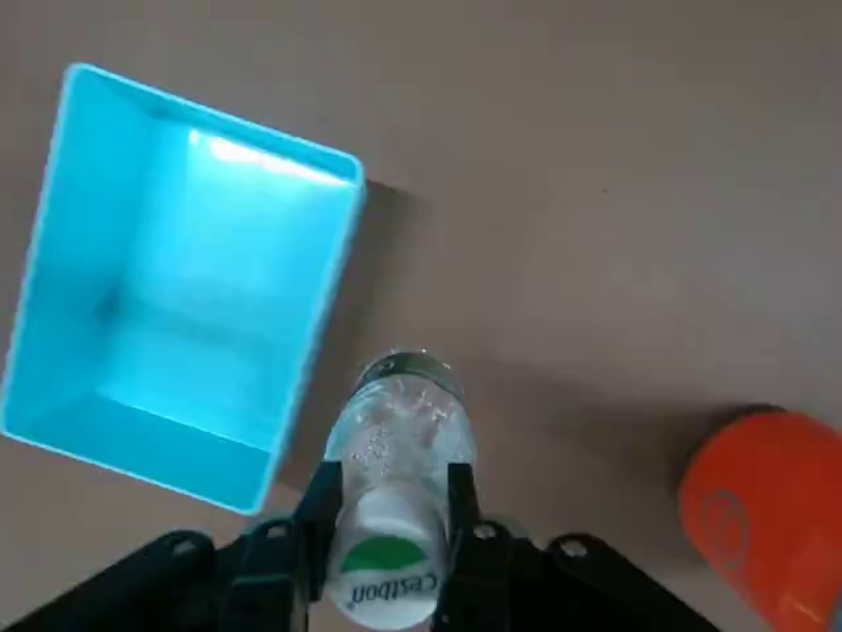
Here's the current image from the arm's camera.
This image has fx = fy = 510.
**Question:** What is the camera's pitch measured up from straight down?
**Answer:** Around 9°.

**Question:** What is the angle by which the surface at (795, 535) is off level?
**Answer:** Around 88°.

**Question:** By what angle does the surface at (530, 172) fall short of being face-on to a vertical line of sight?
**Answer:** Around 0°.

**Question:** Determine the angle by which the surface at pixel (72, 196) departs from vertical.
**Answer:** Around 5°.

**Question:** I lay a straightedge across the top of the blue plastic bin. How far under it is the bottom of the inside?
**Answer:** Around 0.09 m.

